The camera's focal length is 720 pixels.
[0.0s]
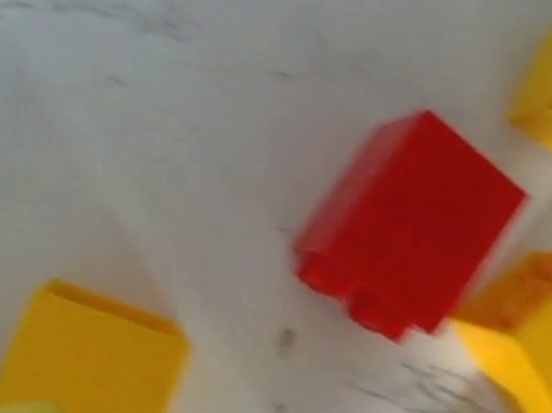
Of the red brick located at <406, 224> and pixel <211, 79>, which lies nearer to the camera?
red brick located at <406, 224>
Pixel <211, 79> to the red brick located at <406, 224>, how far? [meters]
0.059
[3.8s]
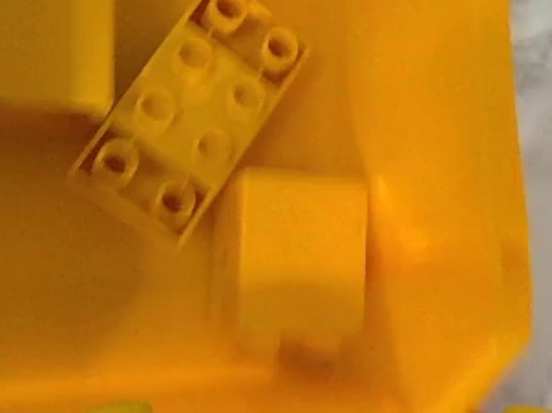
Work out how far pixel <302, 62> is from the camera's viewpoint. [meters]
0.203
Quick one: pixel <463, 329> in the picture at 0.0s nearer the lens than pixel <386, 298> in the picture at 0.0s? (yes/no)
no
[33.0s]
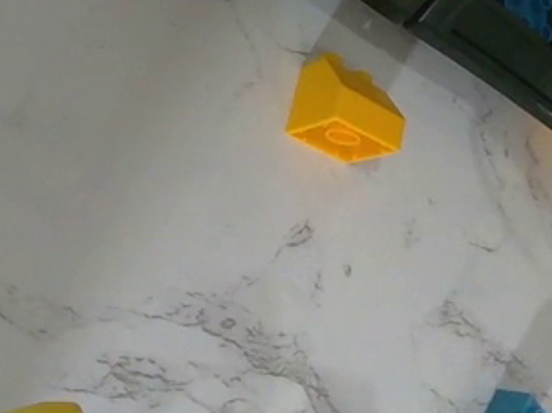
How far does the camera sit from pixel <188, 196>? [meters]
0.247
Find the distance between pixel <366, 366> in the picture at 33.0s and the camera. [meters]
0.284
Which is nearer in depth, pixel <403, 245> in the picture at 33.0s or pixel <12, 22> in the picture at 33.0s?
pixel <12, 22> in the picture at 33.0s
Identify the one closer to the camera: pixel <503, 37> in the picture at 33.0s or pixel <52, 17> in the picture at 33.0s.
pixel <52, 17> in the picture at 33.0s
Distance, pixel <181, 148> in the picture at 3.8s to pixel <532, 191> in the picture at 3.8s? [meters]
0.121
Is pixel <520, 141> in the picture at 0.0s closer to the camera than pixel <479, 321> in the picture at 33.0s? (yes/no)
yes
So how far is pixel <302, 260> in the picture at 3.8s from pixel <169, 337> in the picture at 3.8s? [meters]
0.045
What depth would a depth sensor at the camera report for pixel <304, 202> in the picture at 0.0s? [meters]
0.177
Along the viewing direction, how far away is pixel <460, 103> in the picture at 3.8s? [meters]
0.147
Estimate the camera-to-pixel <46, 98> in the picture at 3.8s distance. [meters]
0.156
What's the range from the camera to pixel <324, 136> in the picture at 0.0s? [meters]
0.179
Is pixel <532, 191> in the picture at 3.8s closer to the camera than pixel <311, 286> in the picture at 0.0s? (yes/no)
no
